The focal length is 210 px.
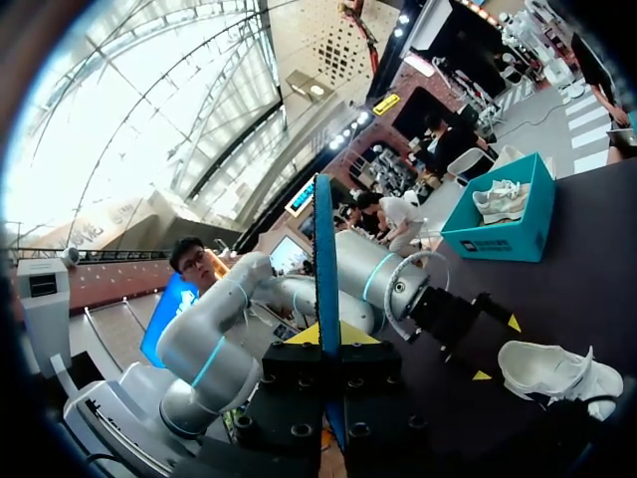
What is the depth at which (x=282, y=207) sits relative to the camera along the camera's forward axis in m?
7.71

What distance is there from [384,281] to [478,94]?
526.6cm

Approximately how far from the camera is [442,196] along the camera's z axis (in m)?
3.50

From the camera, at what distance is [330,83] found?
5.13 meters

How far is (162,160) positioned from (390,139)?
22.317 ft

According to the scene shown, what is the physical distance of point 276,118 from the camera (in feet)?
19.58

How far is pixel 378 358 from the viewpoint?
0.07 m

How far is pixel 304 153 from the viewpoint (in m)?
7.26

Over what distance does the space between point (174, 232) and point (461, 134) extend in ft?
20.25

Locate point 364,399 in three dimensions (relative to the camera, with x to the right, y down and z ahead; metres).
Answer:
(0.011, 0.055, 0.059)

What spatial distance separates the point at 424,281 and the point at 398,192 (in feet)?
16.31

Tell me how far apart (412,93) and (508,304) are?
6.66 m

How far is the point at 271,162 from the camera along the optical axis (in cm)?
667.1

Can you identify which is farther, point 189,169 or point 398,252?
point 189,169

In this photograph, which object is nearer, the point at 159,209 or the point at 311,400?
the point at 311,400

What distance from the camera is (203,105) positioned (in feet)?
11.96

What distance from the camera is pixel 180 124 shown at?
11.372 ft

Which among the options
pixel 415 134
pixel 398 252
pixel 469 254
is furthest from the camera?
pixel 415 134

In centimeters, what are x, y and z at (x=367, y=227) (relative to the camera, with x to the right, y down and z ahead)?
(48.4, -24.4, 289.9)

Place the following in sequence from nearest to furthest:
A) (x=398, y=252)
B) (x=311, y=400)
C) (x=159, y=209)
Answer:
(x=311, y=400) → (x=398, y=252) → (x=159, y=209)

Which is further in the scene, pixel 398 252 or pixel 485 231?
pixel 398 252

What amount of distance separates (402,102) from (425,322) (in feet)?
22.91

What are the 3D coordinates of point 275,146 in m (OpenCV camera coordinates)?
(-1.999, -3.385, 6.482)
